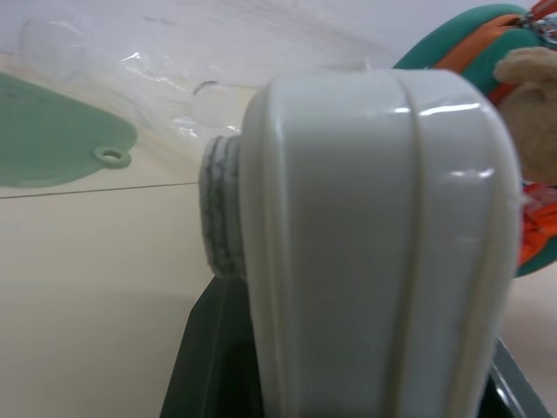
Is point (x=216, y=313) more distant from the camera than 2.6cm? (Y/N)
Y
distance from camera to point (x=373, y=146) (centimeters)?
5.5cm
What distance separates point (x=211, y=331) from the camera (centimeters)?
6.2cm
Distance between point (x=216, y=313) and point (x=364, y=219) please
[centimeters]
3.2cm
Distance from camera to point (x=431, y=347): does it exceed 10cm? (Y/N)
N
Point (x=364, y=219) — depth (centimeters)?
5.4cm
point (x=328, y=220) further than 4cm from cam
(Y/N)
Y
